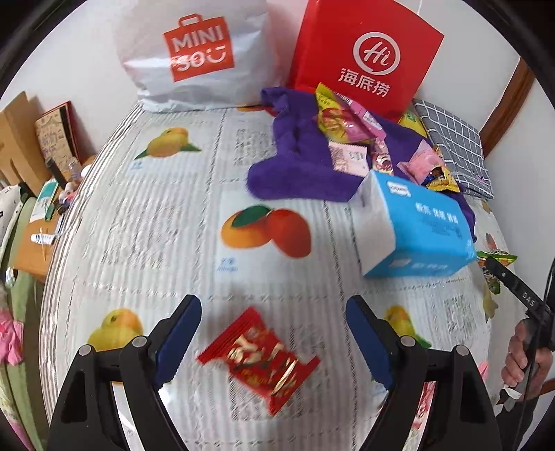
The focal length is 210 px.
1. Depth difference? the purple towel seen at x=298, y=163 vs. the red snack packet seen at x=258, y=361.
~0.071 metres.
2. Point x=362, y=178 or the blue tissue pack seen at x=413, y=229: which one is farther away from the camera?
Point x=362, y=178.
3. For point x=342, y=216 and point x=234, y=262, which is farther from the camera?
Point x=342, y=216.
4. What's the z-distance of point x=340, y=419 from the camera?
~0.120 metres.
